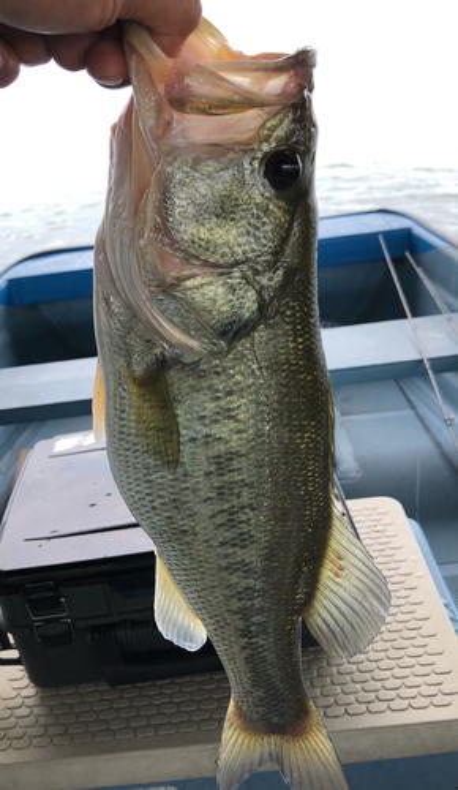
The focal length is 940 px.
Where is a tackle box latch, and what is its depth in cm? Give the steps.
Location: (48, 613)
Edges: (37, 583), (60, 643)
Size in the image = sqrt((60 - 37)**2 + (643 - 583)**2) = 64 px
Physical size ~ 5.5 cm
Distance = focal length * physical size / size in the image = 940 * 5.5 / 64 = 80.8 cm
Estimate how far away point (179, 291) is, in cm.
59.6
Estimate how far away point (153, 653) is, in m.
0.849
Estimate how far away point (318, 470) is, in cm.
65.1
